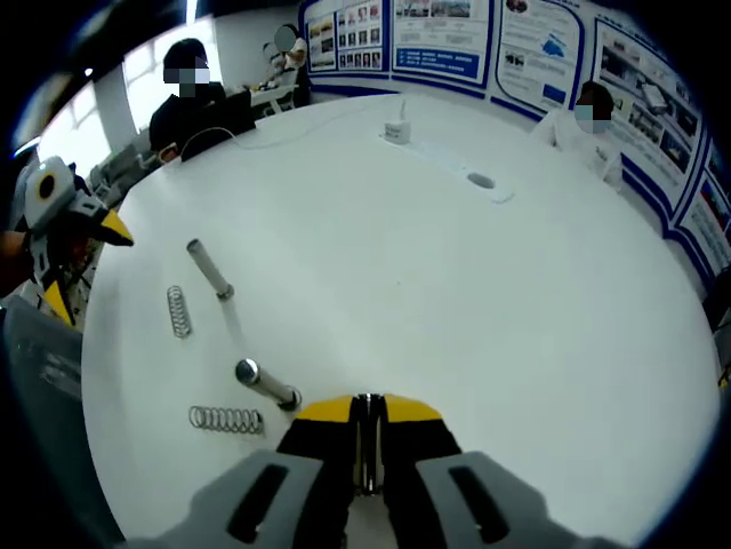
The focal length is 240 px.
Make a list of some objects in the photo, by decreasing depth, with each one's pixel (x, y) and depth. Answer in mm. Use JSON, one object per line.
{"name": "black laptop", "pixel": [211, 125], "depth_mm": 422}
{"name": "metal spring", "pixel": [177, 308], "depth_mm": 157}
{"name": "metal spring", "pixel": [215, 419], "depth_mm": 117}

